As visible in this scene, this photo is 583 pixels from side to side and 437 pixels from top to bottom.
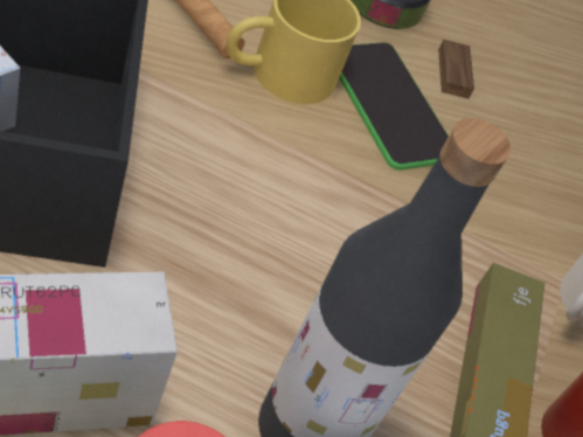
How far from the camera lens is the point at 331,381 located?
60.2cm

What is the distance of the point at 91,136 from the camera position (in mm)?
825

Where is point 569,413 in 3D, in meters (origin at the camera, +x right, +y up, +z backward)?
(0.202, -0.141, -0.728)

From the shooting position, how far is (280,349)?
0.747m

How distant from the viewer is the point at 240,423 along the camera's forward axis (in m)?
0.700

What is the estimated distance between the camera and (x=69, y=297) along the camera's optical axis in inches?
24.13

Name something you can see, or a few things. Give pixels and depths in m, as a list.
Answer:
- block [456, 69]: 0.989 m
- bottle [381, 307]: 0.546 m
- mug [295, 53]: 0.877 m

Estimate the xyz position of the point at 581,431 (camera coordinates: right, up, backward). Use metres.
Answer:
(0.208, -0.153, -0.720)

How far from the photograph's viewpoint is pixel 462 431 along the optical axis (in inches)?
27.97

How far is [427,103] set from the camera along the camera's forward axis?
956 mm

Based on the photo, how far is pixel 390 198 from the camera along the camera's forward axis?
0.876 meters

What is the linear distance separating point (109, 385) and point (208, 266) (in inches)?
6.81

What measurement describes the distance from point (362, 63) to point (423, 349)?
1.483 feet

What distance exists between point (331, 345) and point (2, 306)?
19.5 cm

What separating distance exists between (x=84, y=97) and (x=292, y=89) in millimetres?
184
